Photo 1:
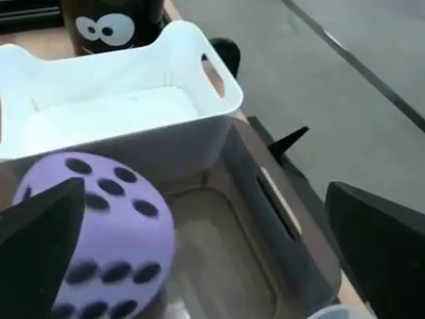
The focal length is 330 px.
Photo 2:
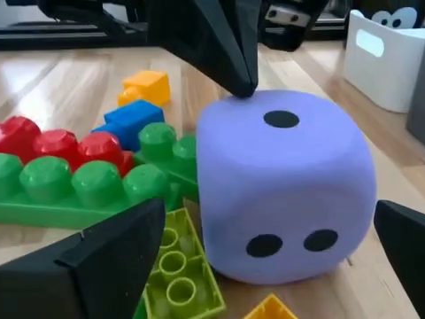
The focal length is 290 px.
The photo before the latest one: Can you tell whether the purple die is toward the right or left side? Left
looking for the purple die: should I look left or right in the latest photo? Right
